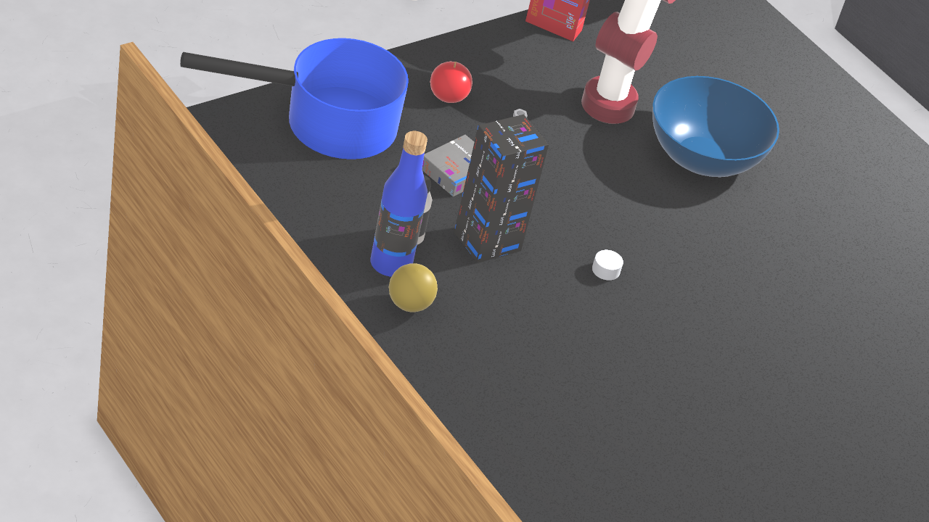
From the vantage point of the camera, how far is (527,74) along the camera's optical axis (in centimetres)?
315.9

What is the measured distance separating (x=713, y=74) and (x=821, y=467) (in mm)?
831

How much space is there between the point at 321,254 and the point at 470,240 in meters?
0.21

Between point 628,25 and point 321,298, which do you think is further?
point 628,25

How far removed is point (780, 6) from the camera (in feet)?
15.09

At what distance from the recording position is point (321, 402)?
2617 mm

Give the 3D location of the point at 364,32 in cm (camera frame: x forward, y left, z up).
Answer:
(426.5, 21.4, 49.2)

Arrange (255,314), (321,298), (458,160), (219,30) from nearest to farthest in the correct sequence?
(321,298) < (255,314) < (458,160) < (219,30)

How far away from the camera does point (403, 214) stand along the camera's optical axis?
2694mm

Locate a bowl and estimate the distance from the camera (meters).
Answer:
(713, 125), 3.121 meters

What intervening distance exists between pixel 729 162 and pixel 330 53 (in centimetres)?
62.1

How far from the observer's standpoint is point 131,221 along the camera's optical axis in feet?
9.76

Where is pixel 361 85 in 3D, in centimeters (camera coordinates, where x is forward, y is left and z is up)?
(304.5, 15.7, 26.9)

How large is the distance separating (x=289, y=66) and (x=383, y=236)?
4.841ft

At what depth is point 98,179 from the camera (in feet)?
12.45

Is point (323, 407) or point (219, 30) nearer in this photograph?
point (323, 407)

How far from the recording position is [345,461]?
261.3 cm

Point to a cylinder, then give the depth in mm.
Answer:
[607, 264], 2836 mm

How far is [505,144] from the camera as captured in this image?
8.870 ft
